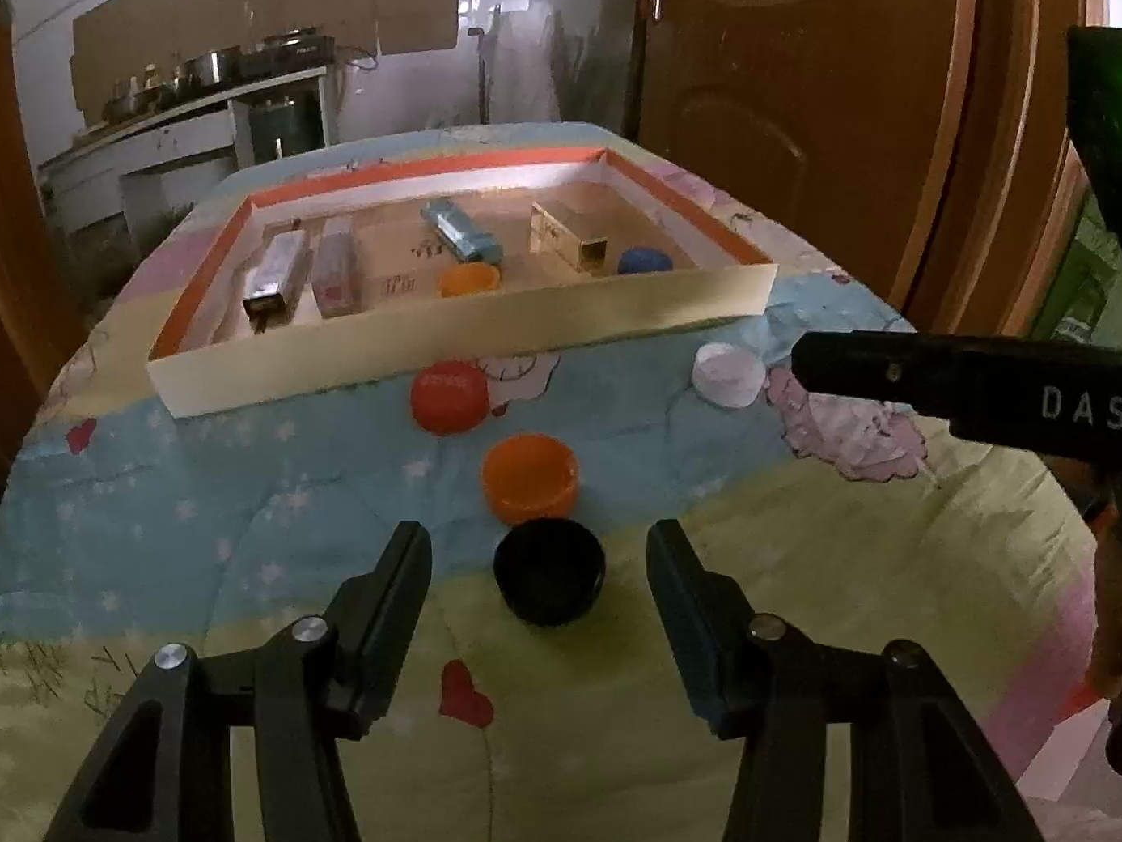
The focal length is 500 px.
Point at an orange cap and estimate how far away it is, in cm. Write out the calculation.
Position in the image: (531, 470)
Edge pixels: (482, 484), (577, 469)
Size in pixels = √((577 - 482)² + (484 - 469)²) = 96 px
Physical size ≈ 3.0 cm
Depth = focal length · physical size / size in pixels = 500 · 3.0 / 96 = 15.6 cm
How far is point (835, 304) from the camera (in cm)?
26.7
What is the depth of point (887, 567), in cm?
13.4
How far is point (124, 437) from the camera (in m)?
0.168
